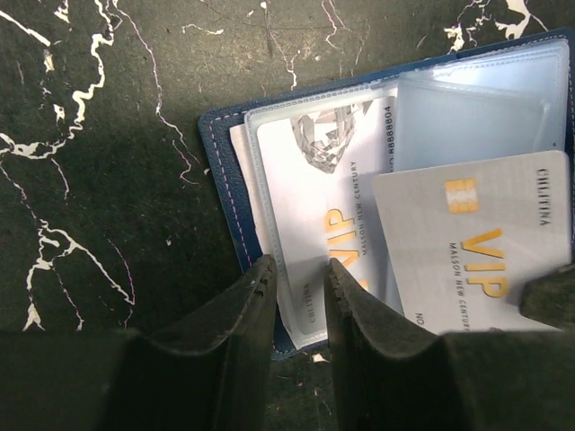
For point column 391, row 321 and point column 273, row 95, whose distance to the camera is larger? Point column 273, row 95
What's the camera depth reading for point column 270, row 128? Approx. 13.0 cm
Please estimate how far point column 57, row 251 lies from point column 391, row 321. Approx. 11.4 cm
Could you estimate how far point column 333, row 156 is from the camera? Approx. 13.9 cm
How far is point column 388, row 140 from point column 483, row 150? Approx. 3.9 cm
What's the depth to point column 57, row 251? Approx. 13.4 cm
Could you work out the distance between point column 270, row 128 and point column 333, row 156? Approx. 2.5 cm
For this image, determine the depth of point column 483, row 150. Approx. 14.7 cm
